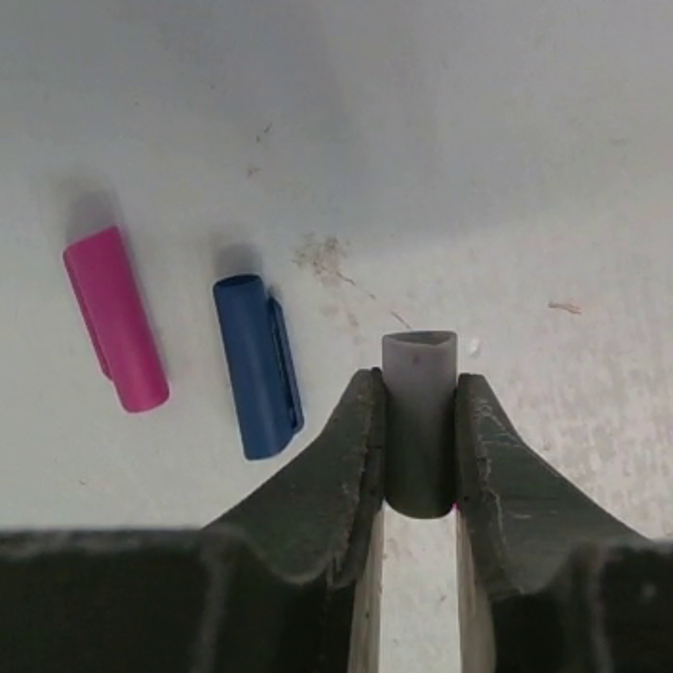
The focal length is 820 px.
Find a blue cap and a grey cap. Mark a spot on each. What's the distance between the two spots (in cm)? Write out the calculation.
Blue cap: at (257, 365), depth ≈ 18.0 cm
Grey cap: at (421, 356), depth ≈ 13.0 cm
Difference across the image ≈ 3.8 cm
Depth difference = 18.0 − 13.0 = 5.0 cm
Straight-line distance = √(difference across the image² + depth difference²) = √(3.8² + 5.0²) = 6.3 cm
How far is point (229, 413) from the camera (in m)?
0.195
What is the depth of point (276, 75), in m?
0.170
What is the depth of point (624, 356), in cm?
19.2
